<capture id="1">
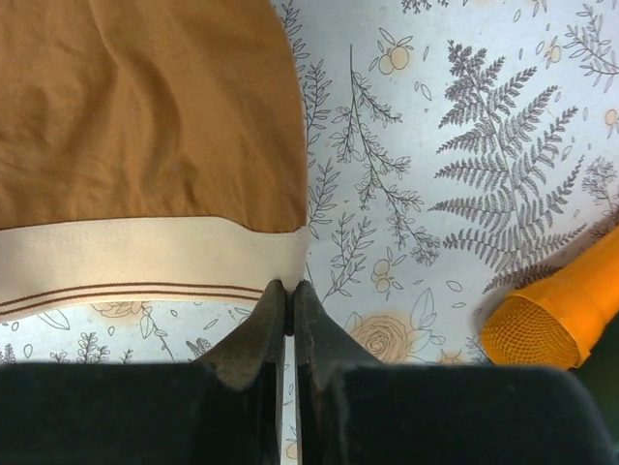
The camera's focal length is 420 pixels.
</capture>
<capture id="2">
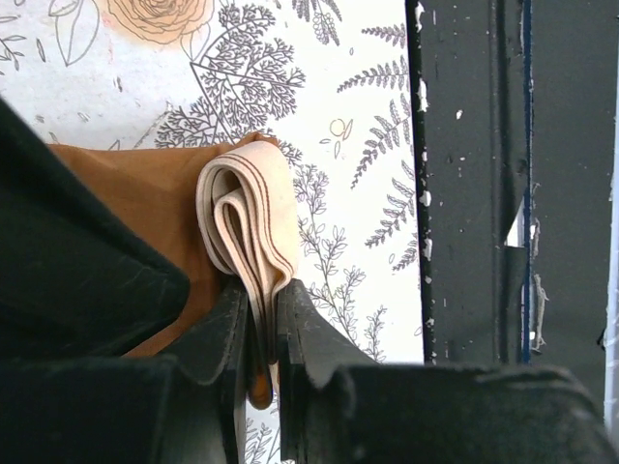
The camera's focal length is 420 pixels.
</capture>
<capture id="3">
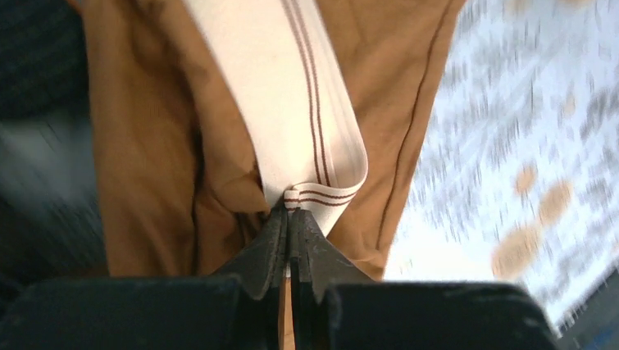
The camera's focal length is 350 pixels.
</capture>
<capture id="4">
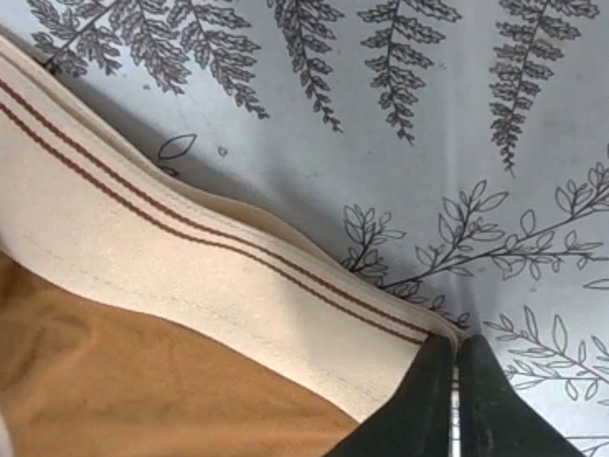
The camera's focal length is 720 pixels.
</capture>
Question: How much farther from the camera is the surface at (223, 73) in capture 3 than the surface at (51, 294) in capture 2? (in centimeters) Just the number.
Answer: 5.0

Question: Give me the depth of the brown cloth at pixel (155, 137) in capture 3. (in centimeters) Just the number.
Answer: 11.6

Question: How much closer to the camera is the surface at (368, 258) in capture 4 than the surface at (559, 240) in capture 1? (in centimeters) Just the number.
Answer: 11.9

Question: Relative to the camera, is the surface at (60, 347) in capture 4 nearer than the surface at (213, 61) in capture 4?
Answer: Nope.

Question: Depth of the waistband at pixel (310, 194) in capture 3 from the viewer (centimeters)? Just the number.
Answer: 14.4

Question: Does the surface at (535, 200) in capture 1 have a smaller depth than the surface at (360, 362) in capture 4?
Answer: Nope.

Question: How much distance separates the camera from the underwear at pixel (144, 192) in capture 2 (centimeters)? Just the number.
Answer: 12.5

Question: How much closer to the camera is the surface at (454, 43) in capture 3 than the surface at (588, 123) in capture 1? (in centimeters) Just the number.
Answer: 8.1

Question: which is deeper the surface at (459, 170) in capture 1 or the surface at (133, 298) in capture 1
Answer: surface at (459, 170) in capture 1

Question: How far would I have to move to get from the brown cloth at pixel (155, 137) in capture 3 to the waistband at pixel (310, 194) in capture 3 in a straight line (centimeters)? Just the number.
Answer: 6.2

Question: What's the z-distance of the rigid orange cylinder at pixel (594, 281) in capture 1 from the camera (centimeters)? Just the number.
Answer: 22.9

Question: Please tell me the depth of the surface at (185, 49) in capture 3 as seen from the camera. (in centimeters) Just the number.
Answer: 11.6

